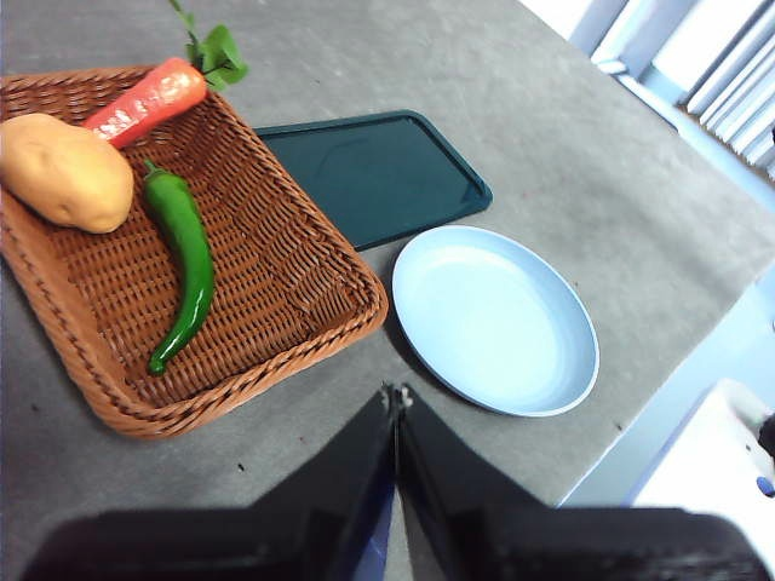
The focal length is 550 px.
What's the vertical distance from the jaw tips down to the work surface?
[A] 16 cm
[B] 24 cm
B
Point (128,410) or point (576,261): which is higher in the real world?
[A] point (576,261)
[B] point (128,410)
B
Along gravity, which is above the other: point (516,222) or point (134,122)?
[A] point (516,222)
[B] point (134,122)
B
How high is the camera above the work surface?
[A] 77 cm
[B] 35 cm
B
